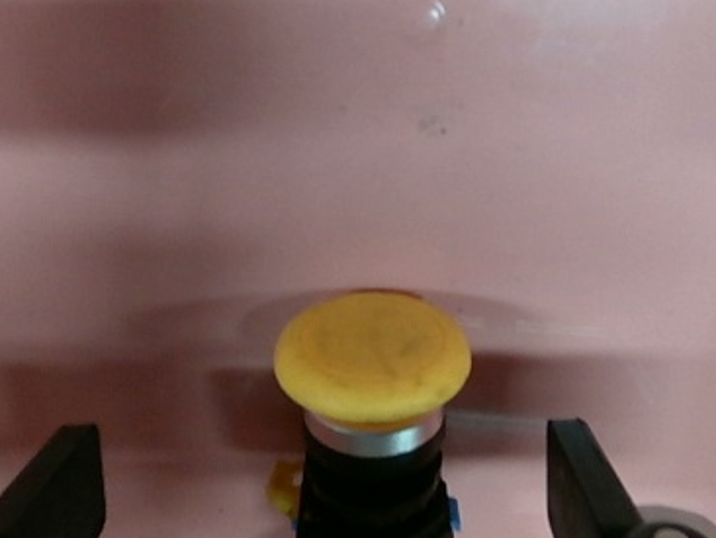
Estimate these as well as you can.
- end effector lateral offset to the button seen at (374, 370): right: 1.0 centimeters
